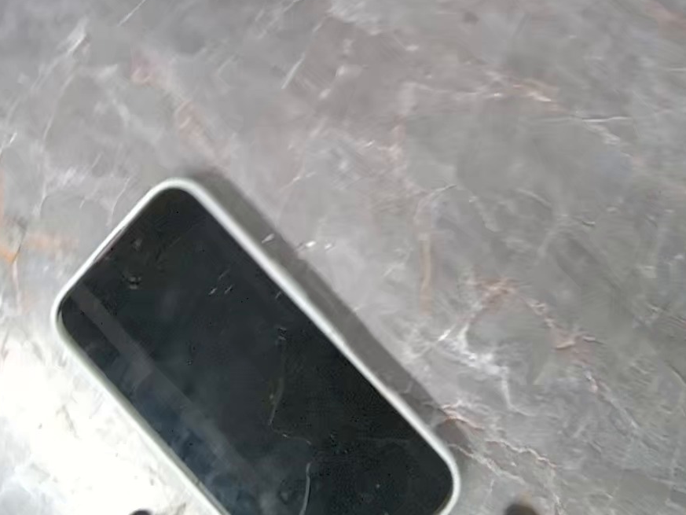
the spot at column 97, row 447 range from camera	20.4 cm
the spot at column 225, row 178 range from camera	20.3 cm
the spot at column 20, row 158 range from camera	20.4 cm
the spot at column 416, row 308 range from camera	20.1 cm
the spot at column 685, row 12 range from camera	19.8 cm
